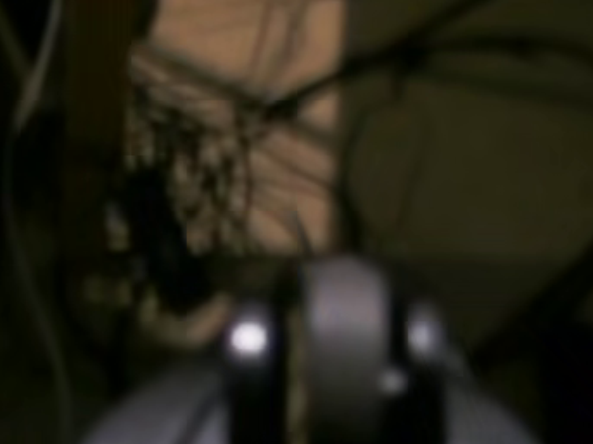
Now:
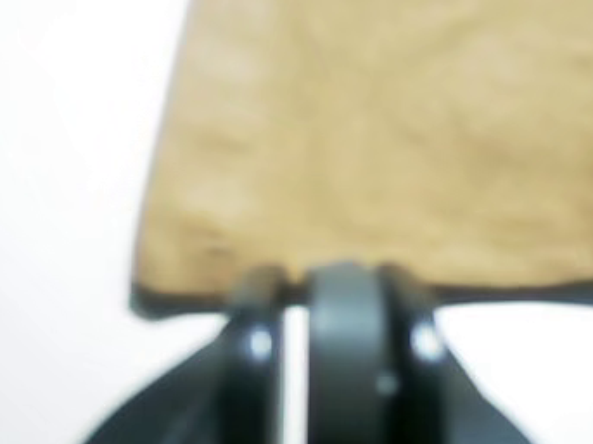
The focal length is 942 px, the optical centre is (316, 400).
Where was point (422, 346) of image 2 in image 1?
on the gripper
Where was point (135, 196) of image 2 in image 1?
out of view
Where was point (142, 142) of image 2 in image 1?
out of view
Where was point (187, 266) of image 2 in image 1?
out of view
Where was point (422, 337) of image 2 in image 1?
on the gripper
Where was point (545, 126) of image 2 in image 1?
out of view
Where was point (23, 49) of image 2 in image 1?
out of view
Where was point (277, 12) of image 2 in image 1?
out of view
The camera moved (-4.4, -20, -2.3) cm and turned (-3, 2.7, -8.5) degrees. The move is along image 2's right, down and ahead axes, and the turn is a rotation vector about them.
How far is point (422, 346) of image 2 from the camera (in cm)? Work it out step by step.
In image 1: it moves with the camera, so can't triangulate
Estimated depth: about 10.3 cm
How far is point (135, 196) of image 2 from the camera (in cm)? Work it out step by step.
In image 1: out of view, so can't triangulate
Estimated depth: about 20.8 cm
